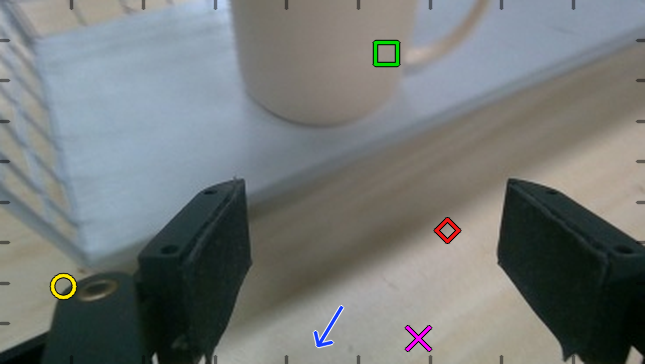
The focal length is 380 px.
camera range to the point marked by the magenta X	5.9 in
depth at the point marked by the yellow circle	6.1 in
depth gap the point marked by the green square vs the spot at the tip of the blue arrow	0.9 in
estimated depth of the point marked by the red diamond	7.0 in
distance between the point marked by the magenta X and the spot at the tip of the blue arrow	1.6 in
